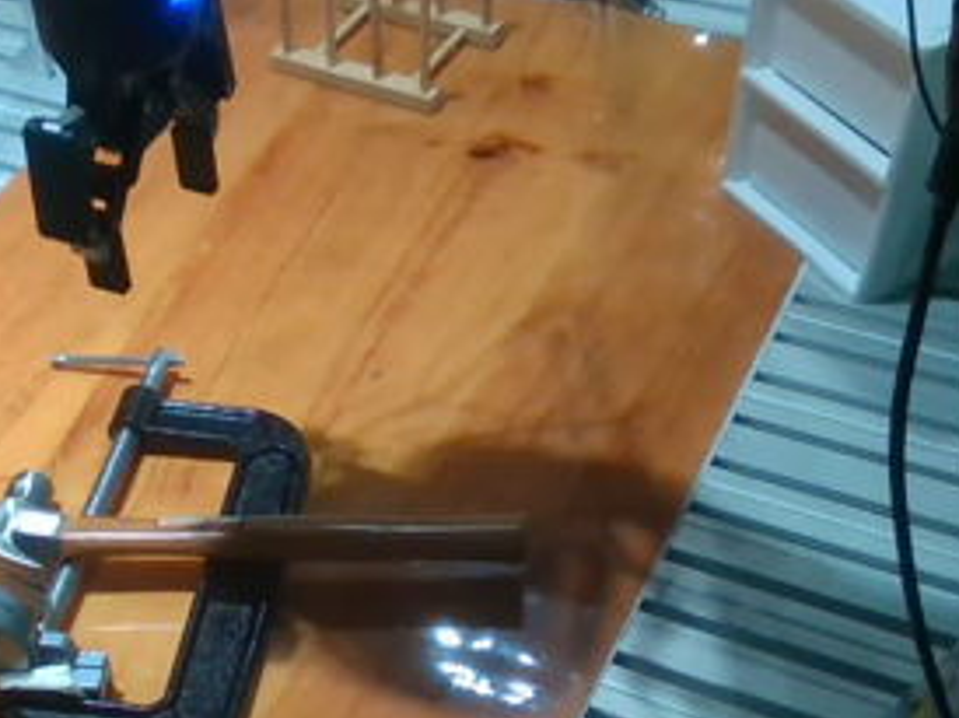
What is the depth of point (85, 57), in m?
0.726
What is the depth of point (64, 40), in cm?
72.4
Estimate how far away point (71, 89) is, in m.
0.742
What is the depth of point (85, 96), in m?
0.741
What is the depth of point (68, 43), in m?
0.725
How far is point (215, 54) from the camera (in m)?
0.816
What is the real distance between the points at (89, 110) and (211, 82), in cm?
11.4
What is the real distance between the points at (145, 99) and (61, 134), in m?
0.052
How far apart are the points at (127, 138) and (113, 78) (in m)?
0.030
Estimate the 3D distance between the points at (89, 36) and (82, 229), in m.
0.087
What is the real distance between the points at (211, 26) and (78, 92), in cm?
9.8
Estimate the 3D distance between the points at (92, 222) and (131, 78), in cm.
6.9
